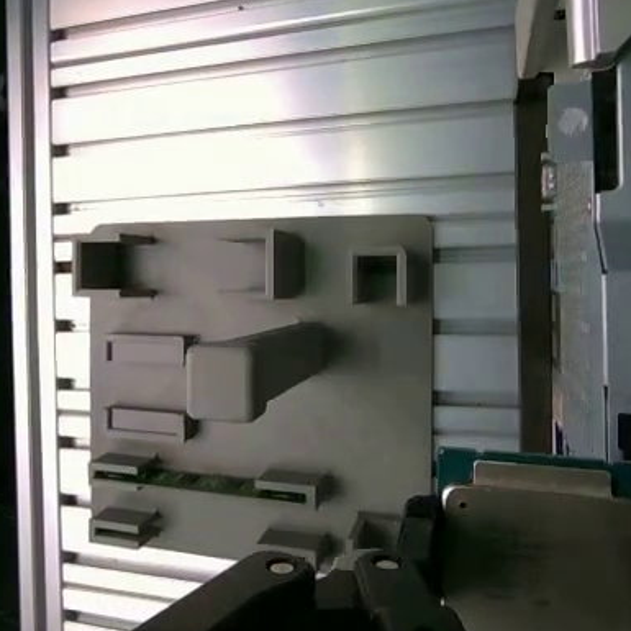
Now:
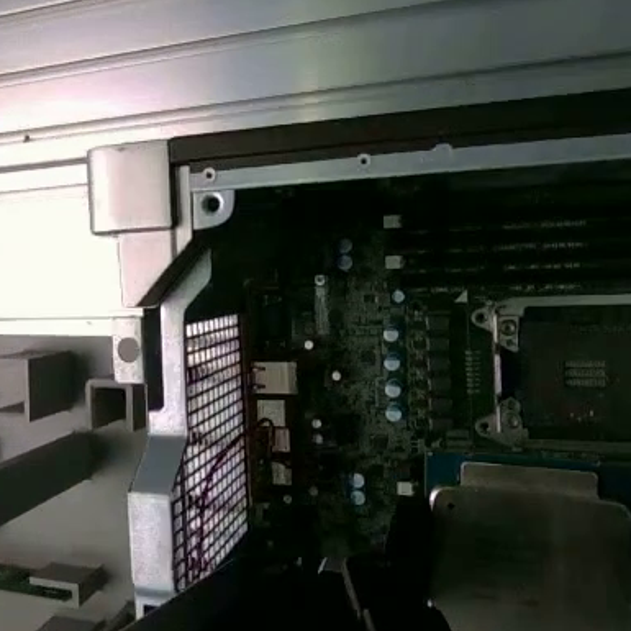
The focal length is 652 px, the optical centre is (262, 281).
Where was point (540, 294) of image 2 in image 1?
out of view
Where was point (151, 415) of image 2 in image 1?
[599, 199]
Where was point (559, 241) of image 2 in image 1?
out of view
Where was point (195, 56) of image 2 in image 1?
out of view
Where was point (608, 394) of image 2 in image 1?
out of view
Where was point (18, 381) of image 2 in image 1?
[235, 269]
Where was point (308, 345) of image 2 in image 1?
hidden
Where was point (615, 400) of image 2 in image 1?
out of view
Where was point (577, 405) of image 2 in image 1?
out of view
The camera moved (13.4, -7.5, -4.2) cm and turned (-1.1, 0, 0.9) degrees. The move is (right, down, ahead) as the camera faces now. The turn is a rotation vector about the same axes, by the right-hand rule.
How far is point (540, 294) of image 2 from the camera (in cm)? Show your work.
Same point in image 1: out of view, so can't triangulate
Depth ~ 29.9 cm
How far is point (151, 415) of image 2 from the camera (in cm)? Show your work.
Same point in image 1: (599, 199)
Lens distortion: small
Corrected for the turn = (599, 199) rotated by (1.1, 0, -0.9) degrees = (598, 181)
Disparity in x = 598 - 151 = 447 px
Pixels from centre = 598 - 262 = 336 px
Depth = (focal length * move right - pixels from centre * move ahead) / disparity = (652 * 13.4 - 336 * (-4.2)) / 447 = (8736.8 - (-1411.2)) / 447 = 10148 / 447 = 22.7 cm
